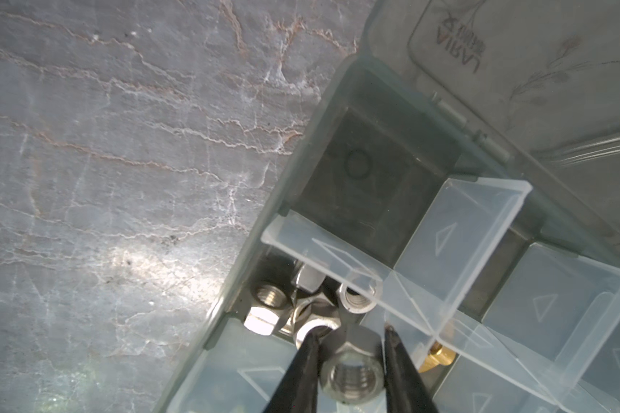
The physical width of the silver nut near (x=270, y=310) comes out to 1.9 cm.
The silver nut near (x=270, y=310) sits 11.5 cm from the camera.
